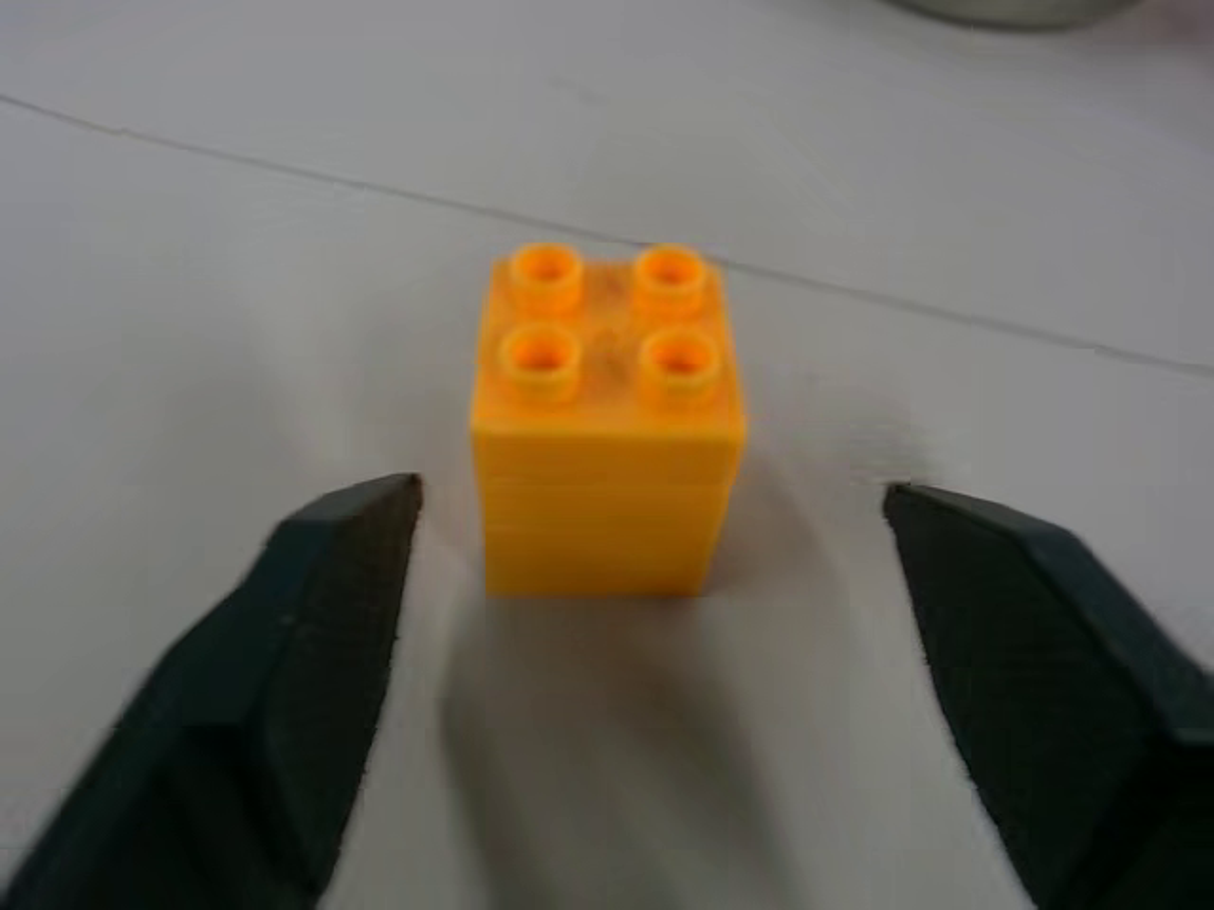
In the real world, the longest dimension of the orange-yellow cube at (609, 427) is about 5.0 cm.
The real-world width of the orange-yellow cube at (609, 427) is close to 3.3 cm.
